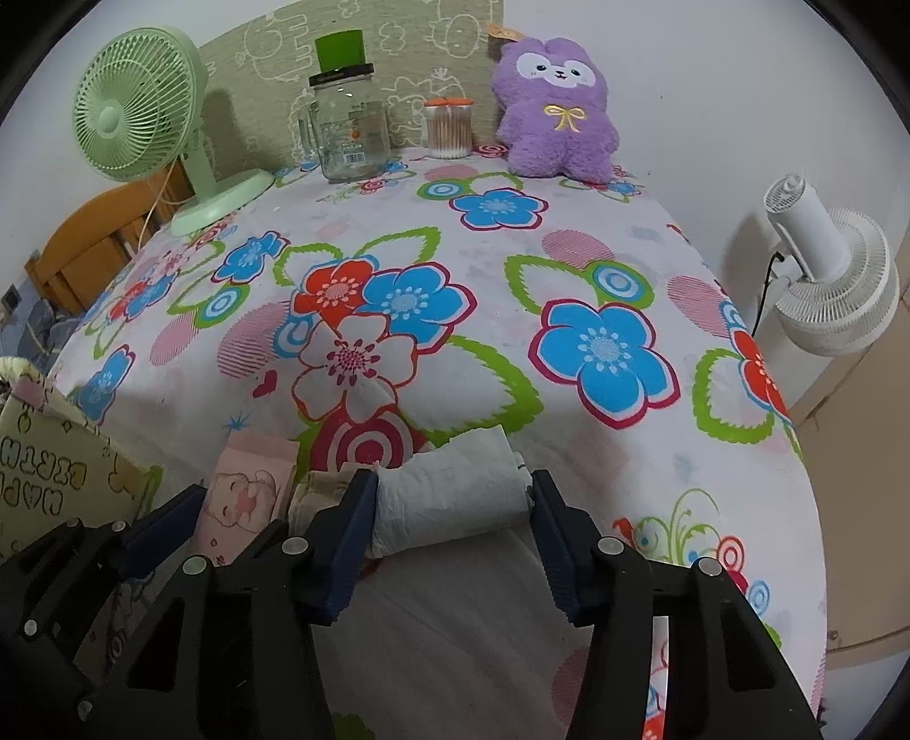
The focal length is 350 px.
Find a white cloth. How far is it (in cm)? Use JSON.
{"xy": [462, 489], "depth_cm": 10.9}
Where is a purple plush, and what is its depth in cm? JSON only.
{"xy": [554, 127], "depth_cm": 27.2}
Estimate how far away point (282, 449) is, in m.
0.14
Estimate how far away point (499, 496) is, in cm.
10.7
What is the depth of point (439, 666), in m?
0.09
